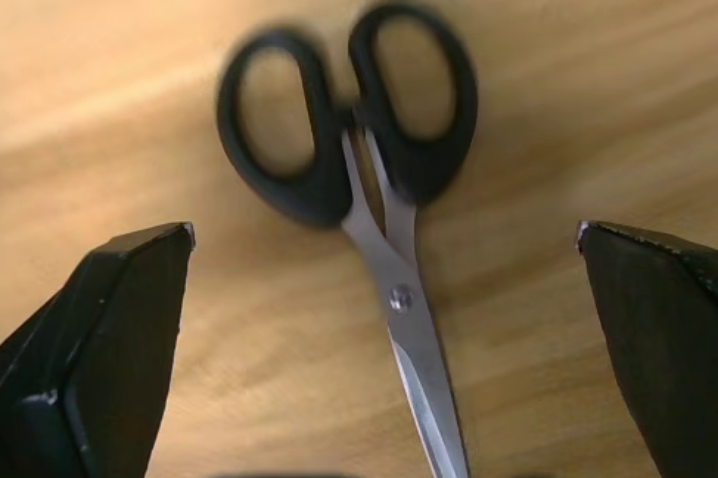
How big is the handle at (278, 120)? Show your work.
True span ≈ 5.9 cm
Opposite edges: (248, 42), (320, 226)
Span in the image = √((320 − 248)² + (226 − 42)²) = 198 px
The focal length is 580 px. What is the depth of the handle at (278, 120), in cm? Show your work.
Distance from the camera = focal length × true span / span in the image = 580 × 5.9 / 198 = 17.3 cm
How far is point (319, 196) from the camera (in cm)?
16.0
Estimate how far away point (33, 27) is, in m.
0.180
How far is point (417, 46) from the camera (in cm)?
17.0
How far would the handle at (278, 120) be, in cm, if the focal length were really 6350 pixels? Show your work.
Distance from the camera = focal length × true span / span in the image = 6350 × 5.9 / 198 = 189.2 cm
